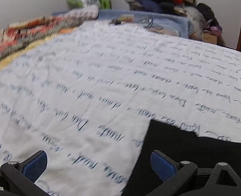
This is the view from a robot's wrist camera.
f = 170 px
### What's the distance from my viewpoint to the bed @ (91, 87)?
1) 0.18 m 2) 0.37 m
2

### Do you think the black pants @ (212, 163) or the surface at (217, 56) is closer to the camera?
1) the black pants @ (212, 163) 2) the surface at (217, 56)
1

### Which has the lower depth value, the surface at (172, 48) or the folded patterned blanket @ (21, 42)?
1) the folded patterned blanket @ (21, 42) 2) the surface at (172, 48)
2

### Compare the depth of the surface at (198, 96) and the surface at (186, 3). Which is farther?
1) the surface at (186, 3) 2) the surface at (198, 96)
1

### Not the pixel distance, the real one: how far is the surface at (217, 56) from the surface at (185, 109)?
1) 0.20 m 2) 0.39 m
2

